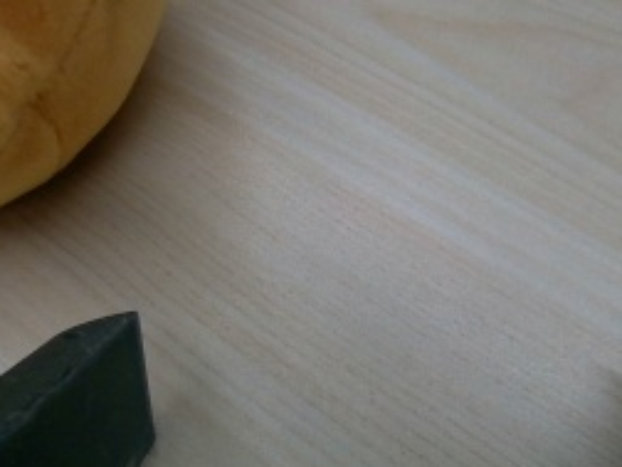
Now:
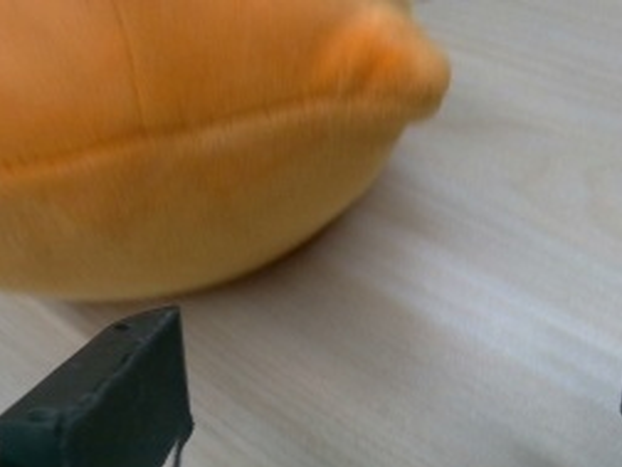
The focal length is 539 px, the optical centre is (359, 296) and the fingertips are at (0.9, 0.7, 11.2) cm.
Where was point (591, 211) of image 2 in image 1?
out of view
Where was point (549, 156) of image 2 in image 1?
[605, 72]
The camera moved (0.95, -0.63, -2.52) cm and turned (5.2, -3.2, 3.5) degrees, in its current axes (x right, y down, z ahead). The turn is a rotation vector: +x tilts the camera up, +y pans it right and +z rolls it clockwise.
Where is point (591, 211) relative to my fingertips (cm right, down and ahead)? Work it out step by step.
In image 1: out of view, so can't triangulate
Depth by eye ≈ 15.0 cm
Right of the camera = (x − centre x) × depth ÷ focal length = (591 − 359) × 15.0 ÷ 539 = 6.5 cm
Down from the camera = (y − centre y) × depth ÷ focal length = (211 − 296) × 15.0 ÷ 539 = -2.4 cm
Offset = (right, down, depth) − fingertips = (6.5, -2.4, 15.0) − (0.9, 0.7, 11.2) = (5.6, -3.1, 3.8) cm
Would closing now pinch that exact spot? no
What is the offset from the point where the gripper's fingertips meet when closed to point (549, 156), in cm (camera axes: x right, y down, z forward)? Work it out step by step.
In image 1: (605, 72)
Lens distortion: small
Without the rotation = (605, 72) rotated by (-5.2, 3.2, -3.5) degrees = (620, 107)
Parallax in x = 620 − 549 = 71 px
Pixels from centre = 620 − 359 = 261 px
Depth = (focal length × move right − pixels from centre × move ahead) ÷ parallax = (539 × 0.95 − 261 × (-2.52)) ÷ 71 = (512.05 − (-657.72)) ÷ 71 = 1169.77 ÷ 71 = 16.5 cm
Right of the camera = (x − centre x) × depth ÷ focal length = (549 − 359) × 16.5 ÷ 539 = 5.8 cm
Down from the camera = (y − centre y) × depth ÷ focal length = (156 − 296) × 16.5 ÷ 539 = -4.3 cm
Offset = (right, down, depth) − fingertips = (5.8, -4.3, 16.5) − (0.9, 0.7, 11.2) = (4.9, -5.0, 5.3) cm
Would closing now pinch that exact spot? no
